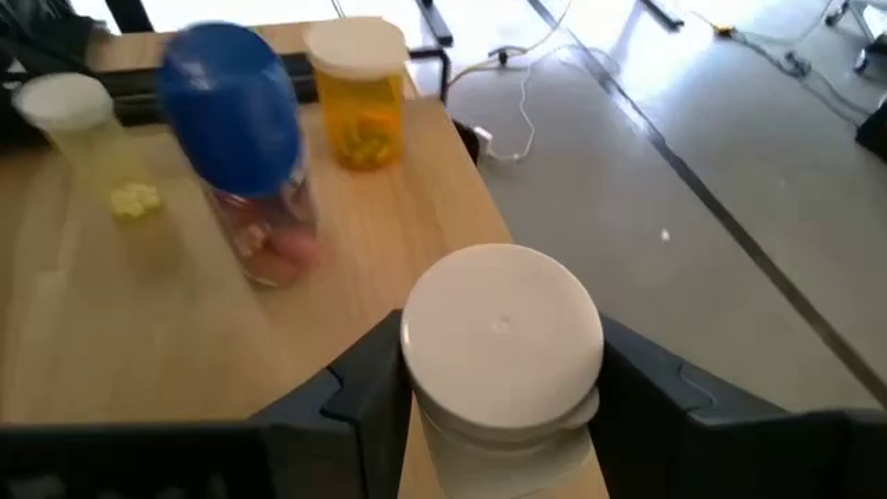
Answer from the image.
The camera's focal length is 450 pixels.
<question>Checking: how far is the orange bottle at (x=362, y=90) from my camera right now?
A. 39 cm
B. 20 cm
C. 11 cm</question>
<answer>B. 20 cm</answer>
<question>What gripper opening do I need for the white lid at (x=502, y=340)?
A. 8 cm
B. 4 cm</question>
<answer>B. 4 cm</answer>
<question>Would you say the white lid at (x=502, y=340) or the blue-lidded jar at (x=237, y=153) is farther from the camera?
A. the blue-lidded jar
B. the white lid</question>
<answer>A. the blue-lidded jar</answer>
